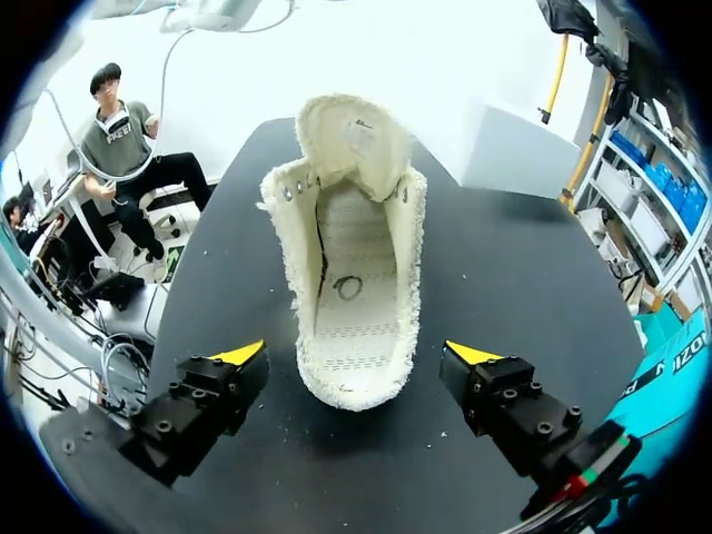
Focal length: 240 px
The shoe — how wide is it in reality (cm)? 8.1 cm
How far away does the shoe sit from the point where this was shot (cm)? 18.2 cm
